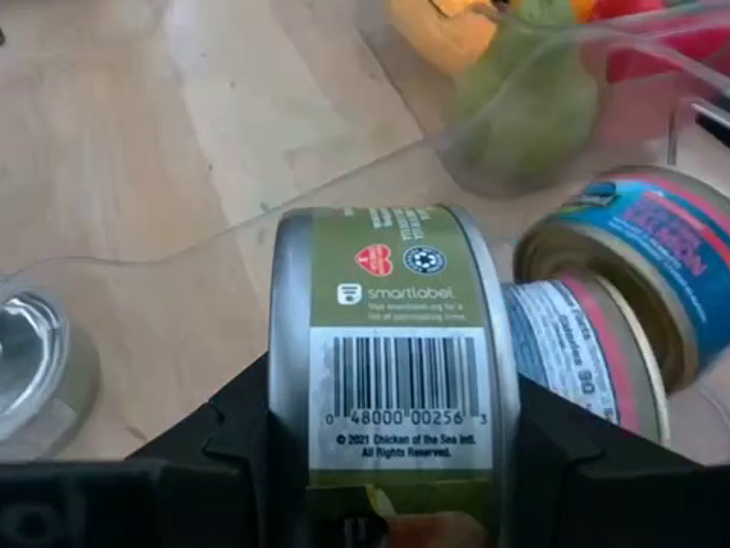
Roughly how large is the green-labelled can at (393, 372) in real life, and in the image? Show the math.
Actual size ~ 5.4 cm
Opposite edges: (390, 207), (396, 513)
Size in pixels = sqrt((396 - 390)**2 + (513 - 207)**2) = 306 px
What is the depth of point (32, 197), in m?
0.313
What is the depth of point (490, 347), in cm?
7.6
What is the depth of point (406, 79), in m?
0.362
